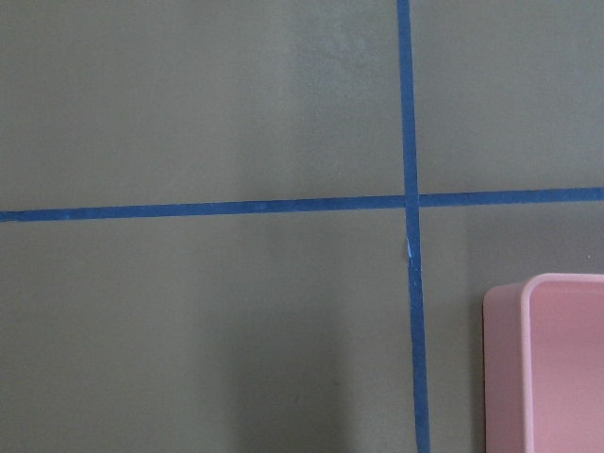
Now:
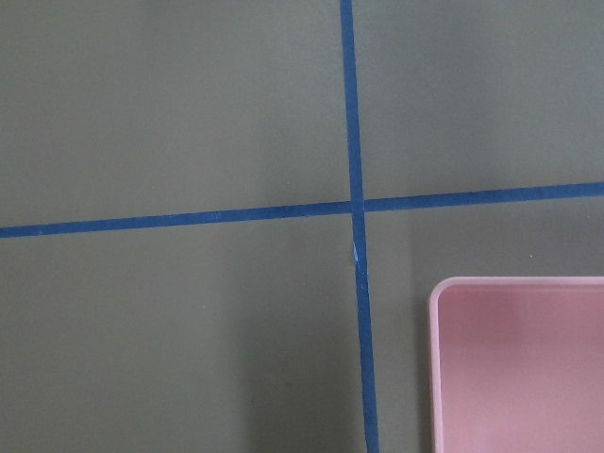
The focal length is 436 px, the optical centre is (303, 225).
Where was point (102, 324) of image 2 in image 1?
[134, 316]
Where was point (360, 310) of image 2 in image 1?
[412, 307]
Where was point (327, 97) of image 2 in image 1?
[381, 87]
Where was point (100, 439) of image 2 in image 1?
[129, 439]
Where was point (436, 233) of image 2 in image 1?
[493, 231]
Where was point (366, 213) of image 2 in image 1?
[421, 208]
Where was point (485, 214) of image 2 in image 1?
[543, 213]
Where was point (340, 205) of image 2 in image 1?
[393, 199]
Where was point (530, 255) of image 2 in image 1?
[588, 255]
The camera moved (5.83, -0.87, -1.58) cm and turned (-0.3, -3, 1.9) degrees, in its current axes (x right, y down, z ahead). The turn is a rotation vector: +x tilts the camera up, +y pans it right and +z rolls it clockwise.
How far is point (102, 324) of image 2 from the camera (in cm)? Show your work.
Match in image 1: (134, 316)
Lens distortion: small
With the camera's turn undone = (134, 316) rotated by (0.3, 3, -1.9) degrees = (163, 317)
Shift in x = 163 - 102 = 61 px
Pixels from centre = 163 - 303 = -140 px
Depth = (focal length * move right - pixels from centre * move ahead) / shift = (436 * 5.83 - (-140) * (-1.58)) / 61 = (2541.88 - 221.2) / 61 = 2320.68 / 61 = 38.0 cm
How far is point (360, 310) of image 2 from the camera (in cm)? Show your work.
Match in image 1: (412, 307)
Lens distortion: small
With the camera's turn undone = (412, 307) rotated by (0.3, 3, -1.9) degrees = (439, 302)
Shift in x = 439 - 360 = 79 px
Pixels from centre = 439 - 303 = 136 px
Depth = (focal length * move right - pixels from centre * move ahead) / shift = (436 * 5.83 - 136 * (-1.58)) / 79 = (2541.88 - (-214.88)) / 79 = 2756.76 / 79 = 34.9 cm
